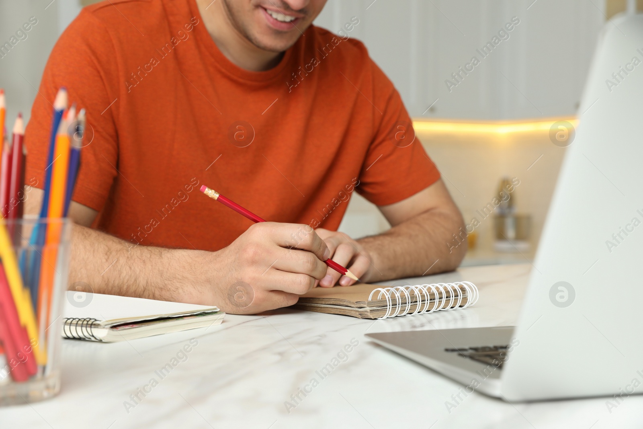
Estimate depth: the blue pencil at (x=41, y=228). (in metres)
The depth is 0.568 m.
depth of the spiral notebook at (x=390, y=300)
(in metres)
Depth: 0.848 m.
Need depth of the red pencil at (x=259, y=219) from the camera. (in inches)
Roughly 36.5 in.
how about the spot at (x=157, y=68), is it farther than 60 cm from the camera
Yep
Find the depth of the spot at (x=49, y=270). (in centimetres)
It's 57.2 cm away.
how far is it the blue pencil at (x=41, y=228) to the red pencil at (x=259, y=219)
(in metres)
Looks like 0.377 m.
